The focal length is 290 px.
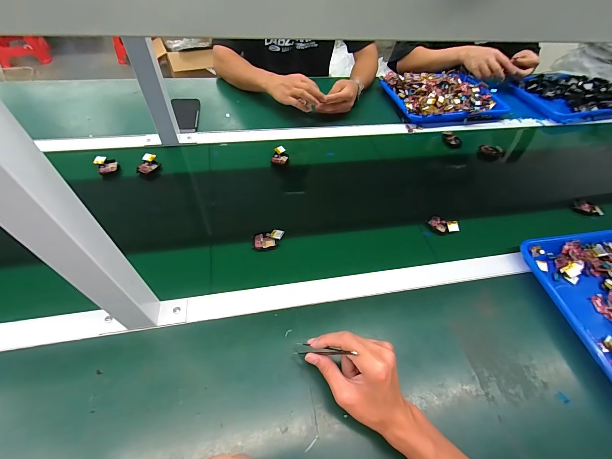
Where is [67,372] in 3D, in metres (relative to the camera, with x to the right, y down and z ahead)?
(-0.312, 0.187, 0.377)

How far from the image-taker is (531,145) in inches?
84.35

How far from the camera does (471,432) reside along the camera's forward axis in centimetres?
37.3

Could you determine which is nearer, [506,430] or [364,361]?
[364,361]

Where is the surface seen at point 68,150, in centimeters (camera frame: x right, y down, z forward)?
(-47.9, -16.0, 58.0)

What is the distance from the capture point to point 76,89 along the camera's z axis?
789 millimetres

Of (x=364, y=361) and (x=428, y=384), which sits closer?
(x=364, y=361)

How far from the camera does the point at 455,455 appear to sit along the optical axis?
0.32 meters

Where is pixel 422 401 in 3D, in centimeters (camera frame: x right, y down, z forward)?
(15.7, 23.3, 38.9)

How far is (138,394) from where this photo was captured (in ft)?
1.22

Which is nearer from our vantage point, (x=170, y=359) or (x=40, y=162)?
(x=40, y=162)

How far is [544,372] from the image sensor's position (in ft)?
1.39

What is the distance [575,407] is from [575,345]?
100 millimetres

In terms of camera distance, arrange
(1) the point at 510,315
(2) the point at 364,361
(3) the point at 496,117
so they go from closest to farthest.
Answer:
(2) the point at 364,361
(1) the point at 510,315
(3) the point at 496,117

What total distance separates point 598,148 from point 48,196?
1482 mm

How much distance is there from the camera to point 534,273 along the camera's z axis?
51.5 cm

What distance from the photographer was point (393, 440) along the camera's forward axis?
32.8 centimetres

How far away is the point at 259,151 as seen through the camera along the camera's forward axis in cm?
72.3

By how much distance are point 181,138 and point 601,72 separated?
1.34m

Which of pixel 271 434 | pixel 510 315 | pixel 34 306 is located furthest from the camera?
pixel 34 306

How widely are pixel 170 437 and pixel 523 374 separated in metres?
0.49

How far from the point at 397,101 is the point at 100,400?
91.0 centimetres

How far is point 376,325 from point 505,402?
19.5cm
